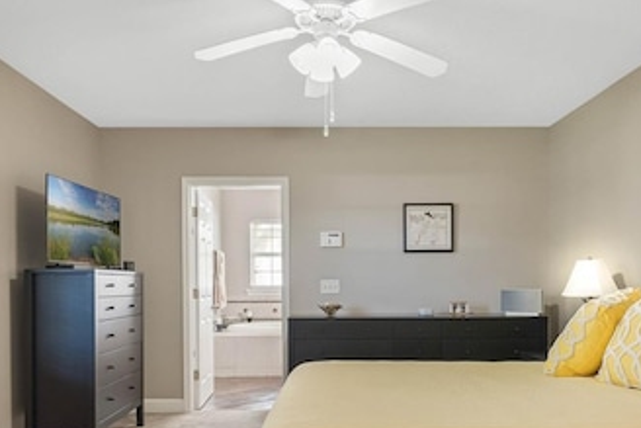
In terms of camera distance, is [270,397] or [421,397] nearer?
[421,397]

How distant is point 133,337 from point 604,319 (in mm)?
3237

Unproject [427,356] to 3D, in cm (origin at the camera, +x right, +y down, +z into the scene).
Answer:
(83, 111, 441)

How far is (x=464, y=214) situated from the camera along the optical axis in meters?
5.03

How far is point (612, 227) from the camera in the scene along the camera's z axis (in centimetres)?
387

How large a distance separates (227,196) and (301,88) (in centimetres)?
439

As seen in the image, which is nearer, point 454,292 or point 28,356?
point 28,356

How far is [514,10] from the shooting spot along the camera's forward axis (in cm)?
290

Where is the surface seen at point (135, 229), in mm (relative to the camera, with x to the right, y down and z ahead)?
(-1570, 156, 5092)

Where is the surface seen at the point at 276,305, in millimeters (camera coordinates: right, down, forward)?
(-595, 1284, 7981)

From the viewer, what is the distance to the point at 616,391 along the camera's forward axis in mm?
2154

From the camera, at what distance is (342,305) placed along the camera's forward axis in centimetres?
498

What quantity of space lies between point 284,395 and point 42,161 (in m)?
2.69

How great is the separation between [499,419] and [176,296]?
3710 mm

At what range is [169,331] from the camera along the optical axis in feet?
16.3

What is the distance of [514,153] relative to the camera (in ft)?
16.6

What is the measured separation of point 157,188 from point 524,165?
314 centimetres

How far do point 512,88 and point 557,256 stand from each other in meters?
1.52

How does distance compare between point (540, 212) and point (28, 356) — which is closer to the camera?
point (28, 356)

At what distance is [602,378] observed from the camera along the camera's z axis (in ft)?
7.90

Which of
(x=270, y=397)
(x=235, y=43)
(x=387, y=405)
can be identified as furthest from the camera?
(x=270, y=397)

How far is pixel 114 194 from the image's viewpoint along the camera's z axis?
5118 mm

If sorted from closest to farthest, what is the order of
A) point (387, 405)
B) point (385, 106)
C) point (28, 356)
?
point (387, 405), point (28, 356), point (385, 106)
